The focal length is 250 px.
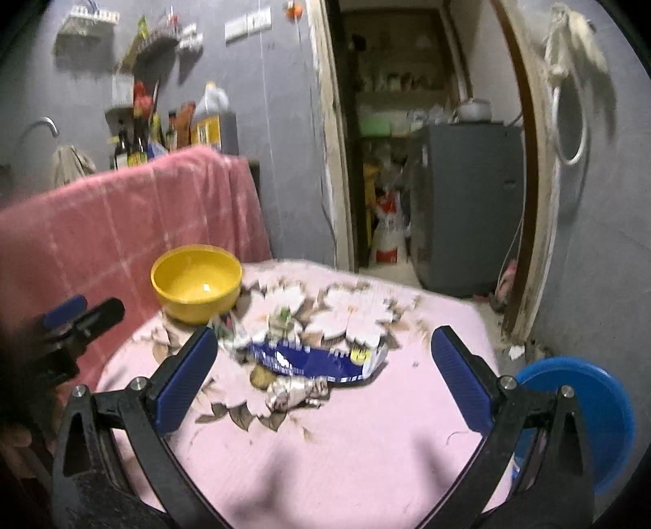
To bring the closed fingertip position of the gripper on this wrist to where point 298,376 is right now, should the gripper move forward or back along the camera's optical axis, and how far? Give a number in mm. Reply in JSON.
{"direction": "forward", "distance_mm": 103}

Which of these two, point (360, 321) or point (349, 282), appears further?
point (349, 282)

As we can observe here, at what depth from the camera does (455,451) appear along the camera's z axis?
13.8 centimetres

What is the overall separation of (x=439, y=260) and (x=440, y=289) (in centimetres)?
16.9

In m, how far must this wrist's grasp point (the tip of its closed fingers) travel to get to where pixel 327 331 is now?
0.178

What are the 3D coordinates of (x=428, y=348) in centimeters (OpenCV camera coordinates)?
(12.2, 10.2, 25.3)

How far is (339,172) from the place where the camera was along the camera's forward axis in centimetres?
68.9

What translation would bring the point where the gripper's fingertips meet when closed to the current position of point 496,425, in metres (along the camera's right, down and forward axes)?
(0.048, 0.011, -0.084)

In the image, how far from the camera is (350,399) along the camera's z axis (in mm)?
213

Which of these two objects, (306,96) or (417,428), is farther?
(306,96)

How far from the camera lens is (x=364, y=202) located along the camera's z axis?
5.011 ft

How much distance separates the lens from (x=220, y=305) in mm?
308

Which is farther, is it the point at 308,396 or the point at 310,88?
the point at 310,88

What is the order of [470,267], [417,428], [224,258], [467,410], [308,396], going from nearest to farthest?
[467,410]
[417,428]
[308,396]
[224,258]
[470,267]

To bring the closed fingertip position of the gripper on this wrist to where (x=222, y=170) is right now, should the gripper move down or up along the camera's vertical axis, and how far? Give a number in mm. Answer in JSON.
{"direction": "up", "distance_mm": 235}

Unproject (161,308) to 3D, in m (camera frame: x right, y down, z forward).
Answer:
(-0.264, 0.082, 0.349)

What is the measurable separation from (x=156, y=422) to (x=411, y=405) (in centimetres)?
21.4

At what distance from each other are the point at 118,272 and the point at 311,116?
620 mm

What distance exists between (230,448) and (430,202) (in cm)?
112.6

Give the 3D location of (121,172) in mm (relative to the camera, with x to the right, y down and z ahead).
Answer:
(-306, -132, 275)

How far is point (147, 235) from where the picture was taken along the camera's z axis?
330 mm

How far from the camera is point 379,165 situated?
1554mm

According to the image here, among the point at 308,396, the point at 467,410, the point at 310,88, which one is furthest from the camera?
the point at 310,88

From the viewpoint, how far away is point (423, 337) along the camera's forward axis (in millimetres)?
268

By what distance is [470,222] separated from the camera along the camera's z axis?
0.972 meters

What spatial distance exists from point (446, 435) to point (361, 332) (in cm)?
16.1

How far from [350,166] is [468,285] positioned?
0.841m
